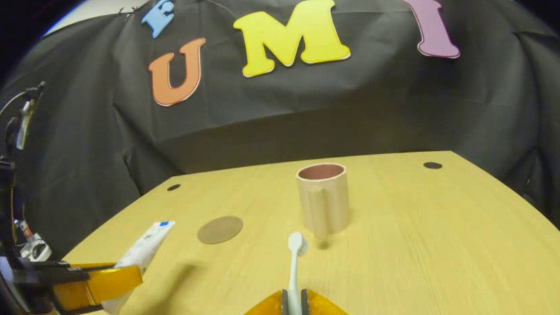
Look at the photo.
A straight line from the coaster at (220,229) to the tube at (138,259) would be 0.188 metres long.
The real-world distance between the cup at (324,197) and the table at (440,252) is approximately 0.172 metres.
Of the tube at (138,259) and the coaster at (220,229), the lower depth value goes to the tube.
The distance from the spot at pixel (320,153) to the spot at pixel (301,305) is 0.622 metres.
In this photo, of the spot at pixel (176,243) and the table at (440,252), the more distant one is the spot at pixel (176,243).
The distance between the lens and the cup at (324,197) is 0.254 metres.
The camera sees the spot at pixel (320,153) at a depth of 0.700 metres.
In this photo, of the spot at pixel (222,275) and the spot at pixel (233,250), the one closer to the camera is the spot at pixel (222,275).
